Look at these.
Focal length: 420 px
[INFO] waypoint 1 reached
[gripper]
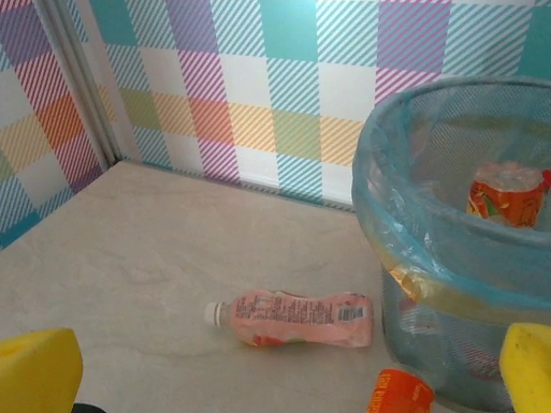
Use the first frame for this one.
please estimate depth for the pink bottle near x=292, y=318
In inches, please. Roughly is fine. Approx. 20 inches.
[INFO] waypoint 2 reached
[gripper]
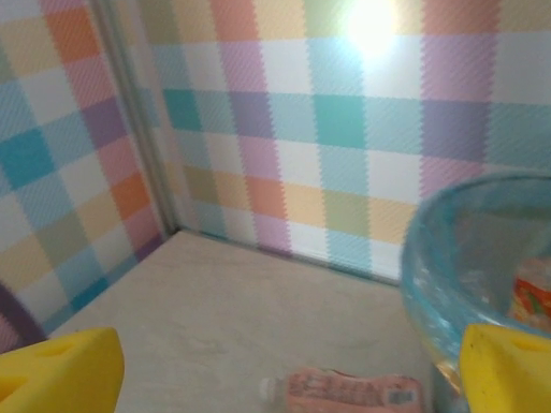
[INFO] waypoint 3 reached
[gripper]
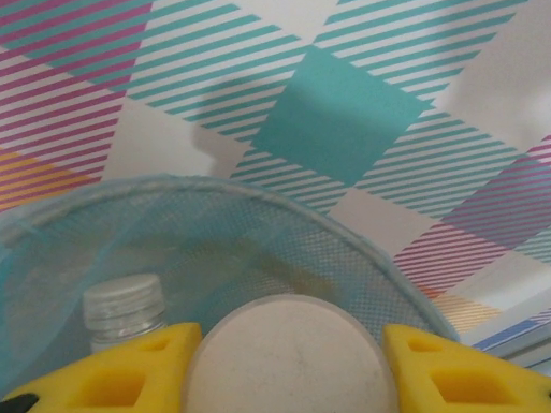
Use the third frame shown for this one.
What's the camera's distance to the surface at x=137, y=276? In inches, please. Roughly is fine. Approx. 9 inches.
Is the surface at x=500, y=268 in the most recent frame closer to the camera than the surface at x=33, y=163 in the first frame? Yes.
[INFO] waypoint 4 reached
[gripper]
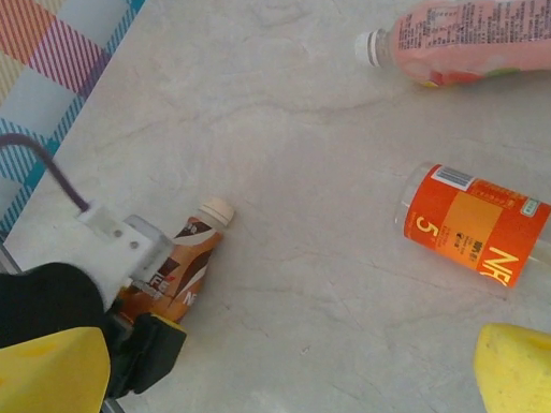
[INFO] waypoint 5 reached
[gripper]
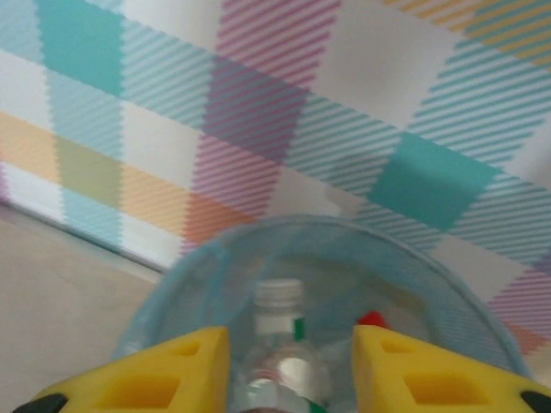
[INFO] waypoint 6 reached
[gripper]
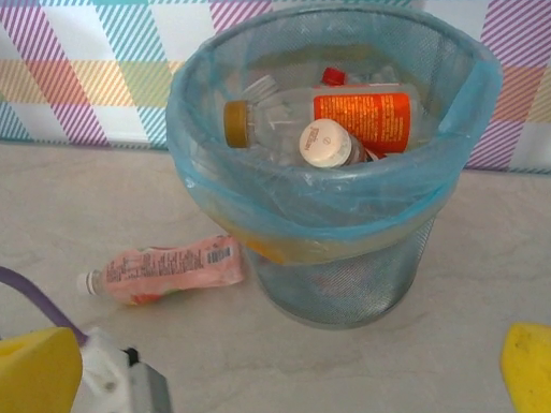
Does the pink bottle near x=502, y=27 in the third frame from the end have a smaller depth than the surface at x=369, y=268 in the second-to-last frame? Yes.
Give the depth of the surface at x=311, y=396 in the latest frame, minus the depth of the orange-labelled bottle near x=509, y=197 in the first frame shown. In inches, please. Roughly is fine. 4 inches.
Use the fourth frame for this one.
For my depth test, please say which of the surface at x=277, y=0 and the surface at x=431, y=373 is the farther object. The surface at x=277, y=0.
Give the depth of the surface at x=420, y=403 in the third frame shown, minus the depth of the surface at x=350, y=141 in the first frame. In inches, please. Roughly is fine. -24 inches.
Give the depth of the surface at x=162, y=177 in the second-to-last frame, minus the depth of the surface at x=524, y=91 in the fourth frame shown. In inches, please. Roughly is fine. 6 inches.
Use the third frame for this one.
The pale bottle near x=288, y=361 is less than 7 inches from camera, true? Yes.
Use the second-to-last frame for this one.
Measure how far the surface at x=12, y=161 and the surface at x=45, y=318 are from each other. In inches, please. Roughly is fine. Approx. 8 inches.
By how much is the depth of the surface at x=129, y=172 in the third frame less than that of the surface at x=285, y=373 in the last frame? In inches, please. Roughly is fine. 6 inches.
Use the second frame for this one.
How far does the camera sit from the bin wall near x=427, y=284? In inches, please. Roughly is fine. Approx. 14 inches.
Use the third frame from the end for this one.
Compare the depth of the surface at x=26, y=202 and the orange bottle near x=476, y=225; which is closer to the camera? The orange bottle near x=476, y=225.
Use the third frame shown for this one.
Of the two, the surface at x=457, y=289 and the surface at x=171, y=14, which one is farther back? The surface at x=457, y=289.
